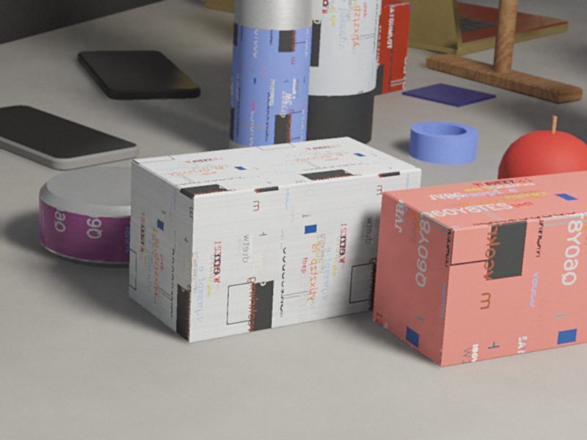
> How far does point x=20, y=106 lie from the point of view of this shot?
108.0cm
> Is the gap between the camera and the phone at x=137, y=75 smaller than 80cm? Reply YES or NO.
NO
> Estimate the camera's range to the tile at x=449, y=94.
122.0cm
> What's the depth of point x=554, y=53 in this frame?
143.5cm
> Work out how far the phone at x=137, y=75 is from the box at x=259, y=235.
54.4cm
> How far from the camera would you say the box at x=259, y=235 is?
68.8cm
